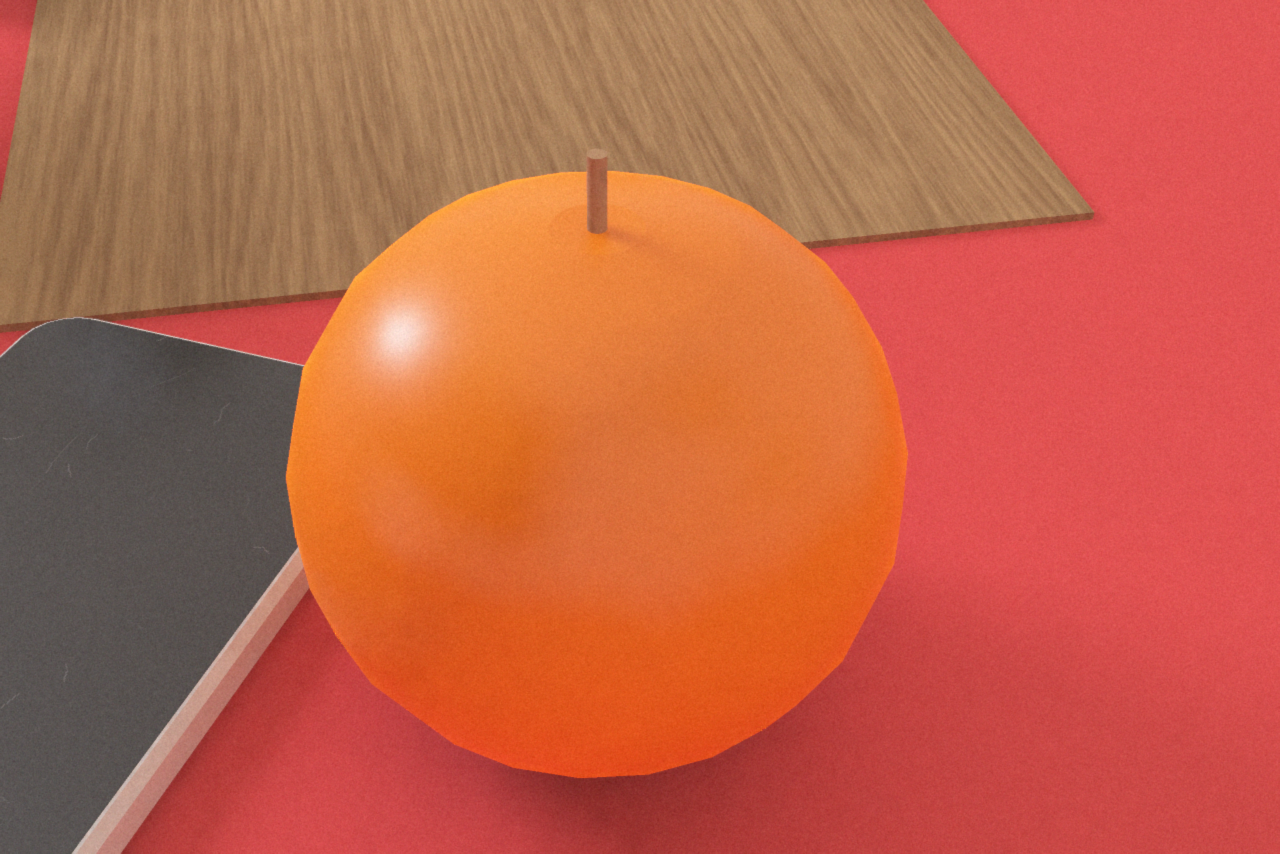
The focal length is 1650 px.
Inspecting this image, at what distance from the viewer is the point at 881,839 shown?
222 millimetres

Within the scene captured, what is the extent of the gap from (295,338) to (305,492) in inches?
4.47

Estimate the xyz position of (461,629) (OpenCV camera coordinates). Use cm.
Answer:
(-2.1, 2.3, 18.9)

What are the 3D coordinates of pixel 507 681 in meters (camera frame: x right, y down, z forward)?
(-0.015, 0.030, 0.191)

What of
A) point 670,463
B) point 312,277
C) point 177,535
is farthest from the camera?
point 312,277

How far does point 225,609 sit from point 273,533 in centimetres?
1.7

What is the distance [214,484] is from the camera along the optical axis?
265 mm

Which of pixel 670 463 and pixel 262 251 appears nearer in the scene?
pixel 670 463

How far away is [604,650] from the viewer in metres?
0.187

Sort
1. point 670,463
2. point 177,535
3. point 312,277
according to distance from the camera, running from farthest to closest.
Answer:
1. point 312,277
2. point 177,535
3. point 670,463

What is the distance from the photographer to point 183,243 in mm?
333

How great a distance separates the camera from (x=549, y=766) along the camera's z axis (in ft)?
0.680

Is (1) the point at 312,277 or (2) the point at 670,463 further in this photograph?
(1) the point at 312,277

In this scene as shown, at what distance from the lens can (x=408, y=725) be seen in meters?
0.237

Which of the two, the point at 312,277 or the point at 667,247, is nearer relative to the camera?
the point at 667,247

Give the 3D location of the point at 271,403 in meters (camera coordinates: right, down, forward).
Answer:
(-0.063, -0.004, 0.282)

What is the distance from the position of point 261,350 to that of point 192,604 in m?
0.076

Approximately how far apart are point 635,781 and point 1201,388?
0.139m

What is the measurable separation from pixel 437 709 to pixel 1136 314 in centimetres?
17.9

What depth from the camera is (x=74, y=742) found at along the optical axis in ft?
0.731

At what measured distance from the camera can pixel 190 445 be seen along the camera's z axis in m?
0.273

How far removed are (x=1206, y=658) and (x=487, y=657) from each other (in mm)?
119

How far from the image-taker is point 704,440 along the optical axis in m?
0.185
